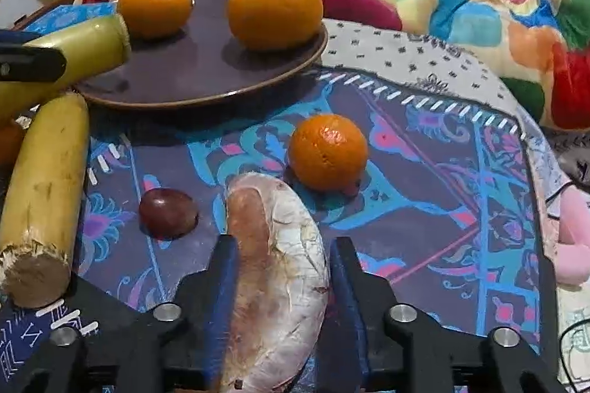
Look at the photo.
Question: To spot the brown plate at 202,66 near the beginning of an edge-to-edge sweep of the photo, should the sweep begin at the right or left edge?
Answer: left

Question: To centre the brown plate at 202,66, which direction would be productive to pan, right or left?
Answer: left

